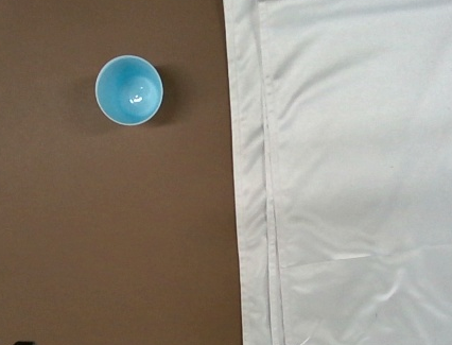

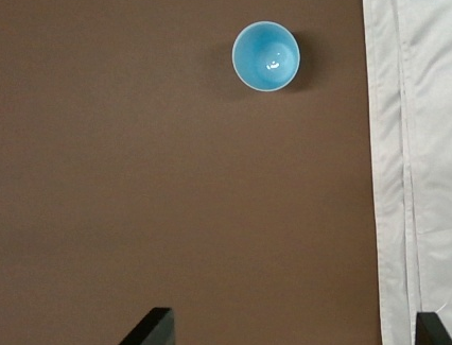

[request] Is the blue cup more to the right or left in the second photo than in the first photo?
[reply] right
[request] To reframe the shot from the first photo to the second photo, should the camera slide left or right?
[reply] left
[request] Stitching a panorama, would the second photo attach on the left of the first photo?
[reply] yes
